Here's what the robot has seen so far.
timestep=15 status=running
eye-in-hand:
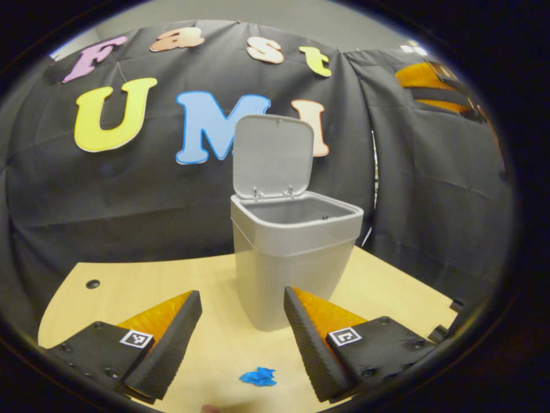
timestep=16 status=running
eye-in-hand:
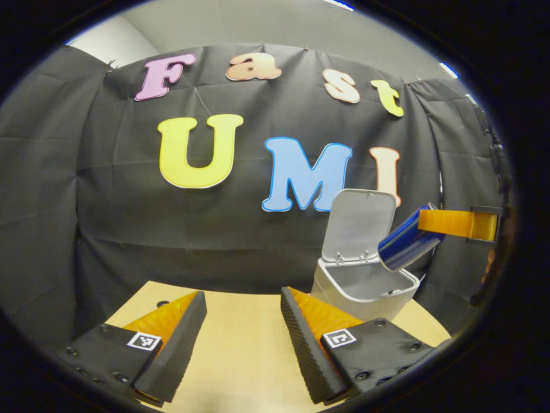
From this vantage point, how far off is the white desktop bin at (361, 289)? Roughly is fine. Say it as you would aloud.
forty-eight centimetres
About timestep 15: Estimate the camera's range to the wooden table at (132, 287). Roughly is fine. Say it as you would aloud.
thirty-nine centimetres
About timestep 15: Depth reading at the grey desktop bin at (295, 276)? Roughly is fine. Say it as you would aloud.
twenty-nine centimetres
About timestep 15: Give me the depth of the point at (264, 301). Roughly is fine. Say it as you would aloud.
thirty centimetres
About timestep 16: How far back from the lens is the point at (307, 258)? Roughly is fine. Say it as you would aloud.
seventy-eight centimetres
